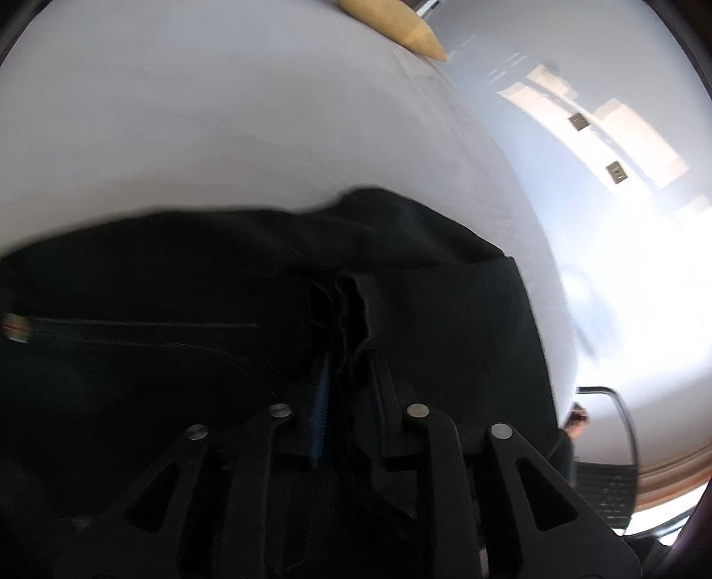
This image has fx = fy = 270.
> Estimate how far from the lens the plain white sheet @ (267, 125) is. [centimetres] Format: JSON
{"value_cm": 20.6}
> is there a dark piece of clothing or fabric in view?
yes, there is
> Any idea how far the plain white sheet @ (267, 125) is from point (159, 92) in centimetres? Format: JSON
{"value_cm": 11.4}
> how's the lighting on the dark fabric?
it's pretty dim, so the folds in the dark fabric are hard to make out.
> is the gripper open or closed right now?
it's open, with a gap between the two black fingers.
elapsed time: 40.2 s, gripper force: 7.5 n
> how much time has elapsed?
40.2 s have elapsed.
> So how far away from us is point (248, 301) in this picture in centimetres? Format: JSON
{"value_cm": 12.9}
